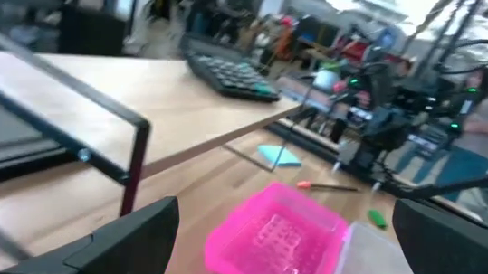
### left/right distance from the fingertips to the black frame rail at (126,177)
My estimate is 0.098 metres left.

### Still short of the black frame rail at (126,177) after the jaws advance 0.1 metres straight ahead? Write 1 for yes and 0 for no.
0

